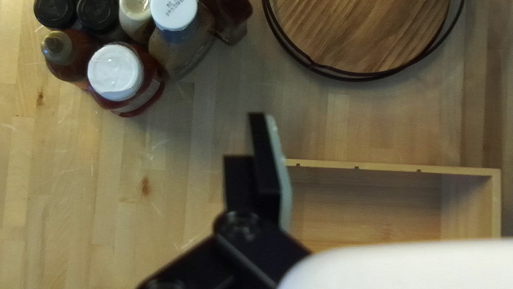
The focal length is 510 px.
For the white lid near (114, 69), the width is 0.06 metres.
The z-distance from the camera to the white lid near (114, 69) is 0.49 metres.
